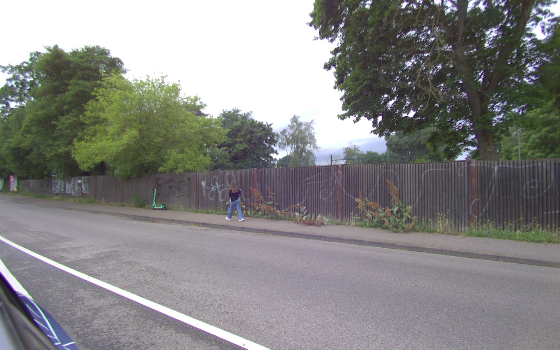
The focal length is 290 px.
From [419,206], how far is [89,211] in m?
17.3

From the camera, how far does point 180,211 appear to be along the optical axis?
52.1 ft

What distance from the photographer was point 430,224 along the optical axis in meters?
8.63

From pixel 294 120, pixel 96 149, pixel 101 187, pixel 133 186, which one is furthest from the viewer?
pixel 294 120

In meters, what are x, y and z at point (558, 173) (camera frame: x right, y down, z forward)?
(6.86, -0.01, 7.07)

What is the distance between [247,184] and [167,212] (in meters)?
5.29

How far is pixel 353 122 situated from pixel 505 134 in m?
8.53

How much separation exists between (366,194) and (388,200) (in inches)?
28.7

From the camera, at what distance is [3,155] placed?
28244mm

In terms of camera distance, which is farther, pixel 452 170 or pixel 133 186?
pixel 133 186

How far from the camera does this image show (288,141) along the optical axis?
78609 mm

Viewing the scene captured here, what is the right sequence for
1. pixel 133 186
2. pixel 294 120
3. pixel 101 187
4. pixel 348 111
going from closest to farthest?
pixel 348 111 → pixel 133 186 → pixel 101 187 → pixel 294 120

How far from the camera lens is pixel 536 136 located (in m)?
34.2

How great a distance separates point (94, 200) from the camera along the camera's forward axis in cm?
2136

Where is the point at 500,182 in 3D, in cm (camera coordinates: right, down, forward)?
(603, 21, 780)

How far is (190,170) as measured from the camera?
56.2 feet

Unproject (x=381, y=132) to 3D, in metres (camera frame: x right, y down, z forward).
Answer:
(6.51, -2.45, 17.84)

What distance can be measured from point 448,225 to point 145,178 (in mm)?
16503

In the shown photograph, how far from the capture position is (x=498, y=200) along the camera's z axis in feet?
25.8

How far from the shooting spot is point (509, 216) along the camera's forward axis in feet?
25.2

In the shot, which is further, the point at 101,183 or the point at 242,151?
the point at 242,151

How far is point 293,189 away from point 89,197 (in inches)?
736

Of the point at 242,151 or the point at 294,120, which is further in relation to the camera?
the point at 294,120
